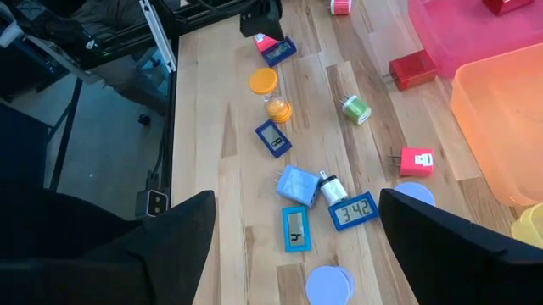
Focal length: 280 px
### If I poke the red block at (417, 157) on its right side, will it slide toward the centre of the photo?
Yes

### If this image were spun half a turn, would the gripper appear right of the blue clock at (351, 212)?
Yes

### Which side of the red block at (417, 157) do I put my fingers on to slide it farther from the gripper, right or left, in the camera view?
Left

